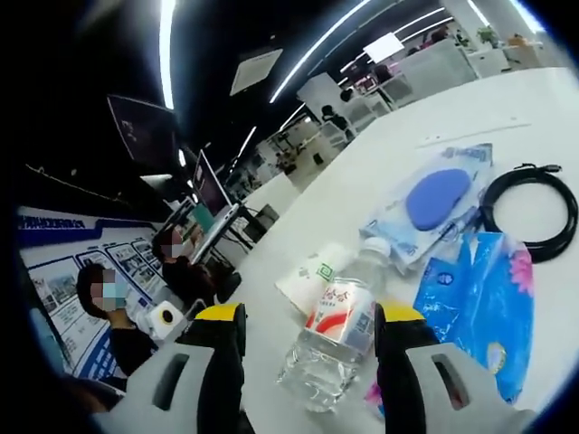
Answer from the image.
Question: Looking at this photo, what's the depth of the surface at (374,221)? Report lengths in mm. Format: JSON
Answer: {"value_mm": 250}

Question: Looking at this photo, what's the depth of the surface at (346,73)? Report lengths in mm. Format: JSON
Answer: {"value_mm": 2924}

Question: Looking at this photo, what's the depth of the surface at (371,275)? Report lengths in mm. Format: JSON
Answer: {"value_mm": 161}

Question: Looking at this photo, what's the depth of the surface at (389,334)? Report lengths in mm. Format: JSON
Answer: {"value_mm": 70}

